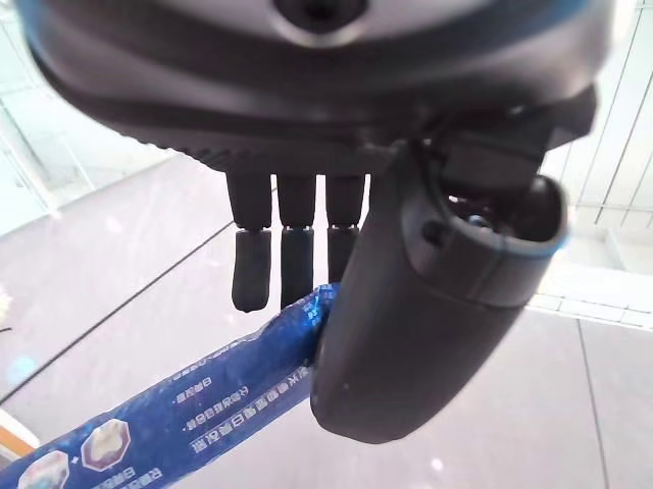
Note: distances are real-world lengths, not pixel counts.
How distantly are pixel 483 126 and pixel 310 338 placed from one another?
8.0 cm

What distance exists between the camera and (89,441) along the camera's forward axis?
0.285 feet

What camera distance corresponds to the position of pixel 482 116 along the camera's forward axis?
45mm

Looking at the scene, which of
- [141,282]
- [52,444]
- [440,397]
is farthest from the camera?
[141,282]

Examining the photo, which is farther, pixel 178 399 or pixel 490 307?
pixel 178 399

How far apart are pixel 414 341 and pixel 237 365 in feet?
0.21

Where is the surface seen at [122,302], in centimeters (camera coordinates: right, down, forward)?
(-36.1, 7.9, 54.2)

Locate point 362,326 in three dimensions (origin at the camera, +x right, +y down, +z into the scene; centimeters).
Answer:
(0.8, 1.5, 6.6)

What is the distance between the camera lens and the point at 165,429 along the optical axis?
0.293 feet

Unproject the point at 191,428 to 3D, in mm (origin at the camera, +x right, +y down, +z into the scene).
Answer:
(-40, 50, 90)

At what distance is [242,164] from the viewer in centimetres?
8.4

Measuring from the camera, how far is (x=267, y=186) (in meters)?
0.13

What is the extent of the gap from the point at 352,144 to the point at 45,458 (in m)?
0.12

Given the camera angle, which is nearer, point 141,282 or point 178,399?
point 178,399

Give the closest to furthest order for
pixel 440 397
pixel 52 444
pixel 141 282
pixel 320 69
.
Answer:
pixel 320 69 → pixel 440 397 → pixel 52 444 → pixel 141 282

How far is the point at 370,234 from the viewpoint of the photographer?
60 millimetres

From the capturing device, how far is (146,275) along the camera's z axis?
0.60 metres

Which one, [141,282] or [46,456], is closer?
[46,456]

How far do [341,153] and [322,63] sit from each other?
0.01 meters

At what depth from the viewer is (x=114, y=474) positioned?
83 millimetres

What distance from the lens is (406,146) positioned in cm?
5.1

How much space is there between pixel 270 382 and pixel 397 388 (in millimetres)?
47

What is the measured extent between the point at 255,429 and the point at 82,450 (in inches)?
1.87
